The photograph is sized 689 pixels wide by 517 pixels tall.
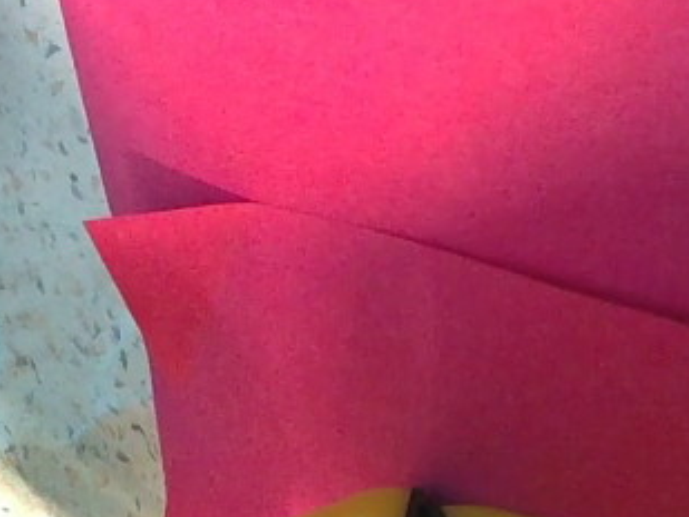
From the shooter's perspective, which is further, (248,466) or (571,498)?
(248,466)

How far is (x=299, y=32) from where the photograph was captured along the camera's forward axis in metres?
0.085

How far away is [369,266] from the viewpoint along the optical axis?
0.089 metres

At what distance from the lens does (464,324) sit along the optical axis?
0.083 metres

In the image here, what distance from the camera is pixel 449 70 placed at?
7.5cm

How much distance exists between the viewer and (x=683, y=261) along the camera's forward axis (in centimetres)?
6.5

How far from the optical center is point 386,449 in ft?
0.313

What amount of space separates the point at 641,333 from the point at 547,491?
21mm

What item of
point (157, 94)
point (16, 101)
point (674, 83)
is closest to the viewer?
point (674, 83)

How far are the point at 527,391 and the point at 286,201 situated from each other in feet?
0.107

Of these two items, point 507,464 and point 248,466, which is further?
point 248,466

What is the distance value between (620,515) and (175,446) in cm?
6.7

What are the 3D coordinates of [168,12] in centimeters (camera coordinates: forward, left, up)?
(9.7, 1.9, 2.7)

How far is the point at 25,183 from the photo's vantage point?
0.131m

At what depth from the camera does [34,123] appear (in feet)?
0.406

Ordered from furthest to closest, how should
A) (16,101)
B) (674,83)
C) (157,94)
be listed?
(16,101)
(157,94)
(674,83)

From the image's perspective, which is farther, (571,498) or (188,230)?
(188,230)

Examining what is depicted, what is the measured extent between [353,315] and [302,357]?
0.011m

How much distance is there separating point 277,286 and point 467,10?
4.0 cm

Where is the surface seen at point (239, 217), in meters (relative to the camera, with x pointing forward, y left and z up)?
(0.099, 0.012, 0.005)

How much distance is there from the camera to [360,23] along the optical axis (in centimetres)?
8.0

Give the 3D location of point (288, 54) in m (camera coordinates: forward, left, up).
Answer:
(0.087, 0.005, 0.020)
